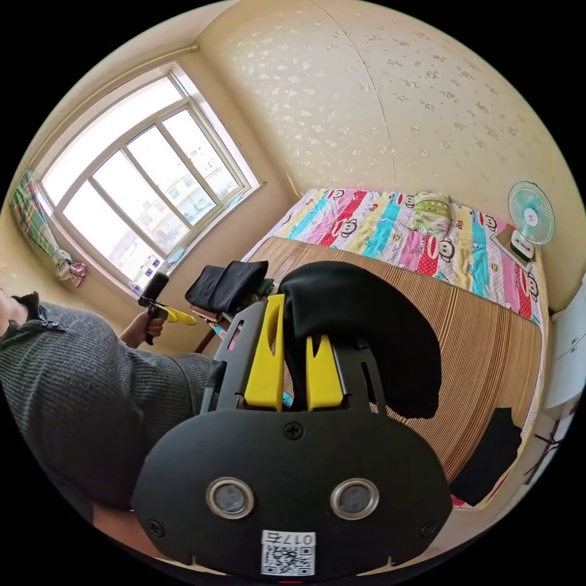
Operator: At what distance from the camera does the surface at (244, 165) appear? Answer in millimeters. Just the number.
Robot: 2188
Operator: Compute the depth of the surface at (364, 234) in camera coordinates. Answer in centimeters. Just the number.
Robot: 152.6
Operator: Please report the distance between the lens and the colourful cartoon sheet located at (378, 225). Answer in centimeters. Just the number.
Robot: 151.5
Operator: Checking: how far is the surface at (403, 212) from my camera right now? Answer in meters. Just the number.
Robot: 1.456
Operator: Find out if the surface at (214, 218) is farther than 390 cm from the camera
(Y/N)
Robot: N
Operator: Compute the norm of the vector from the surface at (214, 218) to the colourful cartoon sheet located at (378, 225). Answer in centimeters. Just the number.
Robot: 225.7
